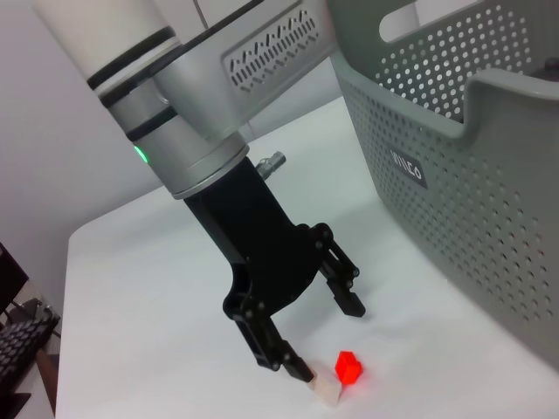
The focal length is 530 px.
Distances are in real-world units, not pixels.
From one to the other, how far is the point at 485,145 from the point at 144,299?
0.408 m

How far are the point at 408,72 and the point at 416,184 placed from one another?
0.197 m

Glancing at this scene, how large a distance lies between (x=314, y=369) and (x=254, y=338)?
0.089 m

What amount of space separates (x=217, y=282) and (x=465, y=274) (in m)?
0.255

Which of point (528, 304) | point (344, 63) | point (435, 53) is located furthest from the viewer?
point (435, 53)

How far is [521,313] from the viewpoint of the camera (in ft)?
1.023

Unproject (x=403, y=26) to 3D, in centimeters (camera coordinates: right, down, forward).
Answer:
(18.4, -28.7, 82.5)

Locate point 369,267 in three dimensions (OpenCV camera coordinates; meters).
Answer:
(0.074, 0.049, 0.460)

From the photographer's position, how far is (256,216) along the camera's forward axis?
1.045ft

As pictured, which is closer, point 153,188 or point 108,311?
point 108,311

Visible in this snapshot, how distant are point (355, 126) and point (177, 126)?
23.2 centimetres

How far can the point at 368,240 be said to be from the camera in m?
0.493

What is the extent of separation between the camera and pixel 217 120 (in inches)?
10.84

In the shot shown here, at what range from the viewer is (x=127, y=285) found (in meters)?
0.595

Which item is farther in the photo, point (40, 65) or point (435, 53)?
point (40, 65)

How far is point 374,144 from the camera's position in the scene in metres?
0.435

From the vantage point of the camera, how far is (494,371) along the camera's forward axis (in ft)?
1.096

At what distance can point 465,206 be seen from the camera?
1.013ft

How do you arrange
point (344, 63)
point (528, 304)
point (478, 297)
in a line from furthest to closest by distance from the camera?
point (344, 63) > point (478, 297) > point (528, 304)

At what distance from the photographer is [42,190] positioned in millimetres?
776

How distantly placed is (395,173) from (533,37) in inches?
9.78

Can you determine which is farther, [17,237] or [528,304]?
[17,237]

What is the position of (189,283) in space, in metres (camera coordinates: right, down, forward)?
(-0.098, 0.074, 0.549)
